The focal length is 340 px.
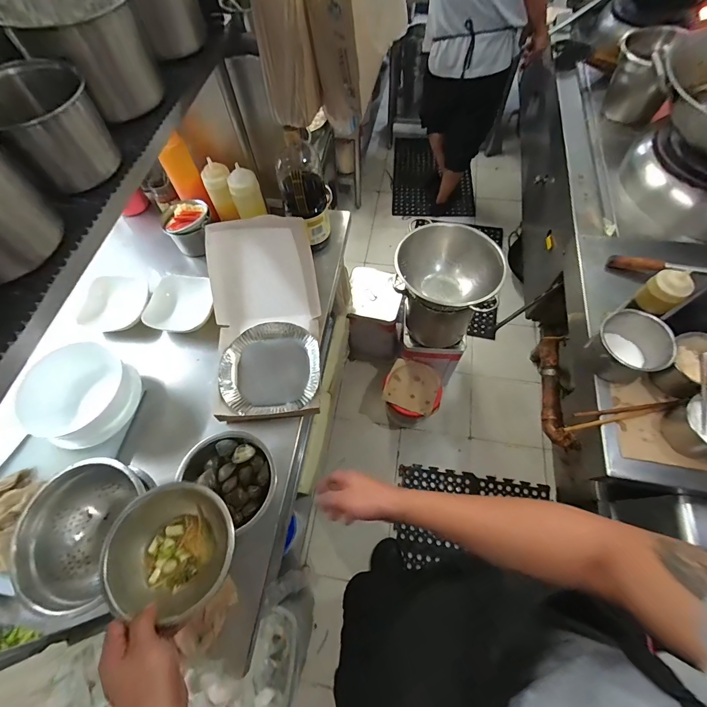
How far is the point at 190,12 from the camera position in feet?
1.670

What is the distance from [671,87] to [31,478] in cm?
164.8

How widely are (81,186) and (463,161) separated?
173.8cm

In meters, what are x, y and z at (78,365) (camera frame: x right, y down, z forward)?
(-0.527, 0.024, 0.661)

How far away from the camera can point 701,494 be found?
27.34 inches

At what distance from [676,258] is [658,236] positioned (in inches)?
3.36

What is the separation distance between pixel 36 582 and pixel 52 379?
326mm

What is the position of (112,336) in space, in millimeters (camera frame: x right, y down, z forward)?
(-574, -41, 823)

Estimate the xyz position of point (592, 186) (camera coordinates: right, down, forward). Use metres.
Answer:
(0.715, -0.500, 1.032)

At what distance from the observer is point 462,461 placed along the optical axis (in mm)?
1426

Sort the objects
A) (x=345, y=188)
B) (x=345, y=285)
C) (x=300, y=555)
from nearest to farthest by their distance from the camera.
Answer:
(x=345, y=285), (x=300, y=555), (x=345, y=188)

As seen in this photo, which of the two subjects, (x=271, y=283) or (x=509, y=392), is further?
(x=509, y=392)

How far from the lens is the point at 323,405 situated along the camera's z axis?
1.157m

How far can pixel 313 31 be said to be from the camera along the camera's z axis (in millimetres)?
548

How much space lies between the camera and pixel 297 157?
710 mm

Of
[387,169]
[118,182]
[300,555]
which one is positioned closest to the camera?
[118,182]

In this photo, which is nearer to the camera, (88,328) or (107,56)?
(107,56)

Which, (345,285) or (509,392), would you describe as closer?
(345,285)

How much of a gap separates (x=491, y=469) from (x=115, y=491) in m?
1.288

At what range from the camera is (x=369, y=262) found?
75.61 inches

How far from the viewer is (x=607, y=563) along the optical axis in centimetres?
32.5

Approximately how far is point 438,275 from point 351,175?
1.174m

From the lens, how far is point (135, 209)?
3.135ft
